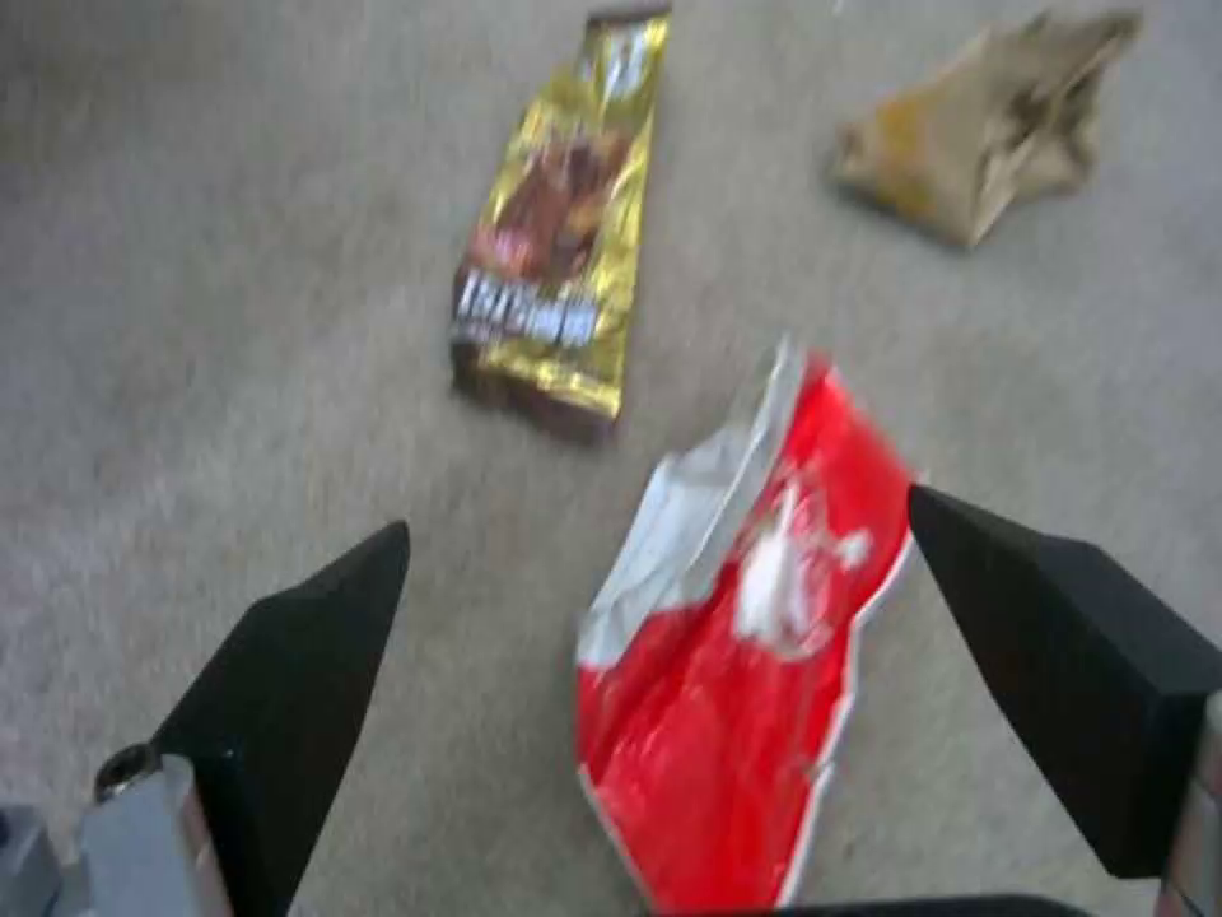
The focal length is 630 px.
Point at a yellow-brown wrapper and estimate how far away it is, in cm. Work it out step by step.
Position in the image: (560, 256)
Edge pixels: (486, 204), (641, 223)
Size in pixels = √((641 − 486)² + (223 − 204)²) = 156 px
Actual size ≈ 7.3 cm
Distance = focal length × actual size / size in pixels = 630 × 7.3 / 156 = 29.5 cm
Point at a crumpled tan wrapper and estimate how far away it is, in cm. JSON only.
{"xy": [993, 121], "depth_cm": 35.2}
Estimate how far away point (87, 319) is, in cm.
24.3
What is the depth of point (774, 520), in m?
0.212
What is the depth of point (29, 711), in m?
0.185
